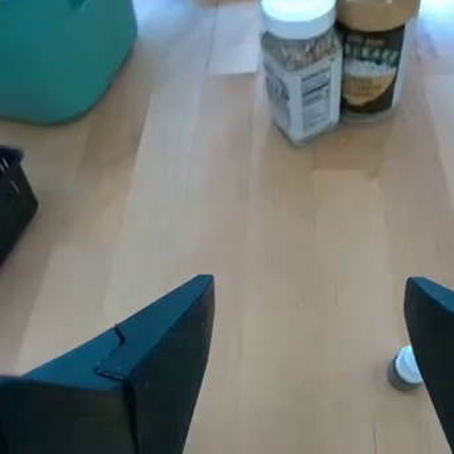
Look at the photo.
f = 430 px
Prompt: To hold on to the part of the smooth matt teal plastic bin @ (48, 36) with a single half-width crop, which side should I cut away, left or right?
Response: right

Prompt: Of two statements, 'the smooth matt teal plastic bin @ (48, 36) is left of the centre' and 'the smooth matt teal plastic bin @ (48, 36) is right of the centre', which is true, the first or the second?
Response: the first

